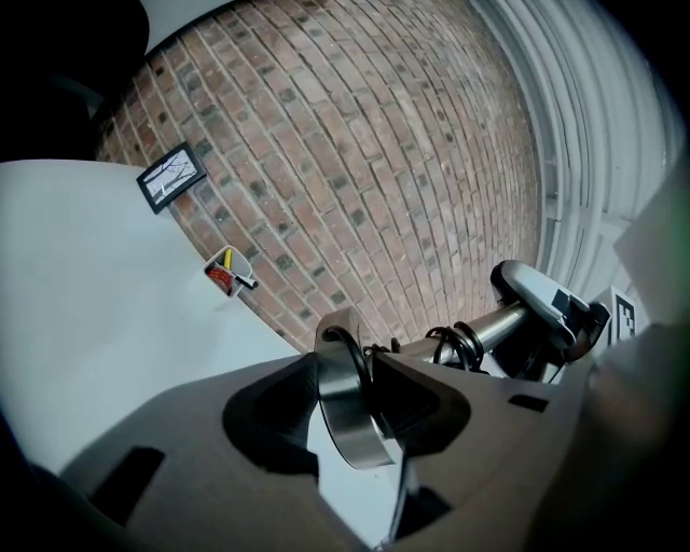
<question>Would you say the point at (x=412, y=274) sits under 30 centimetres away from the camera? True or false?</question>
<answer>false</answer>
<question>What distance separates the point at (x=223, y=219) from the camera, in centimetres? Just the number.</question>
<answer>33.7</answer>
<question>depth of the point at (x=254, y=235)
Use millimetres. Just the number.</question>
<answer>376</answer>
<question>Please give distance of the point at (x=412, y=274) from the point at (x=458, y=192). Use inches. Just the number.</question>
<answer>13.6</answer>
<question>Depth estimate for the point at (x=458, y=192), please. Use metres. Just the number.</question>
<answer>0.475</answer>
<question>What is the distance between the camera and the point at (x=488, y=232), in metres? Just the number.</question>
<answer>0.595</answer>
